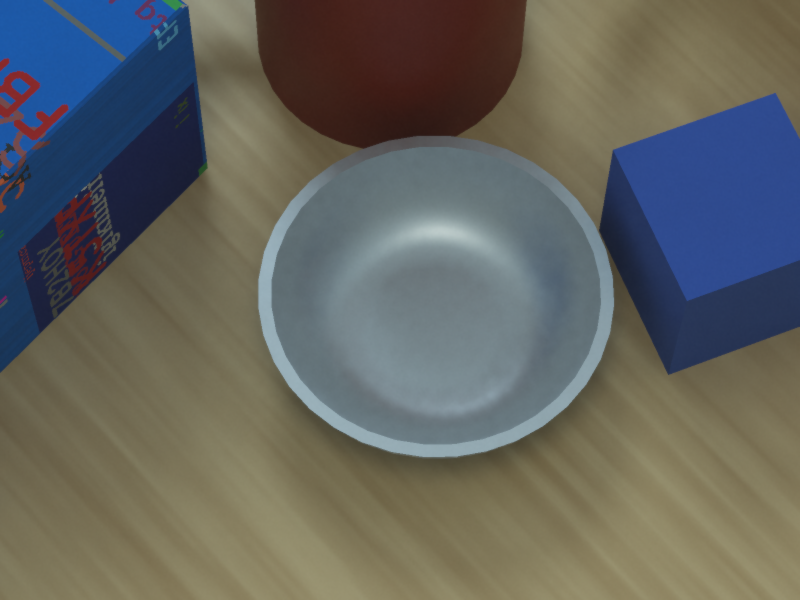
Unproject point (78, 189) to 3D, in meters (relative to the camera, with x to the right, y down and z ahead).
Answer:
(-0.072, -0.025, 0.588)

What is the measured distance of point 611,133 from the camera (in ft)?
2.125

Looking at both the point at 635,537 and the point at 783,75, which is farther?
the point at 783,75

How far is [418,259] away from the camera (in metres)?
0.628

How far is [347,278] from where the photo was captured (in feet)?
2.050

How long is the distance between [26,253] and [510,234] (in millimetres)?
117

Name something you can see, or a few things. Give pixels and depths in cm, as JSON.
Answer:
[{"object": "cube", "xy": [709, 231], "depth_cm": 59.1}]

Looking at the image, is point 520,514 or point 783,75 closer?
point 520,514

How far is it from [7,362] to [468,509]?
0.373 feet

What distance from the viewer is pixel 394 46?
0.600 m

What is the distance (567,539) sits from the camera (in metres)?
0.602

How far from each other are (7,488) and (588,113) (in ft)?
0.556

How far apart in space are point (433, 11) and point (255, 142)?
7.6 centimetres

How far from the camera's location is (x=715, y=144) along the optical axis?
0.600 m

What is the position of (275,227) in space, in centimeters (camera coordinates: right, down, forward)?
(-2.9, -1.7, 61.1)

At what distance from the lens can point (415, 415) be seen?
2.001 feet

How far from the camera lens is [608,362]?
622mm

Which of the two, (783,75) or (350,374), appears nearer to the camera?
(350,374)
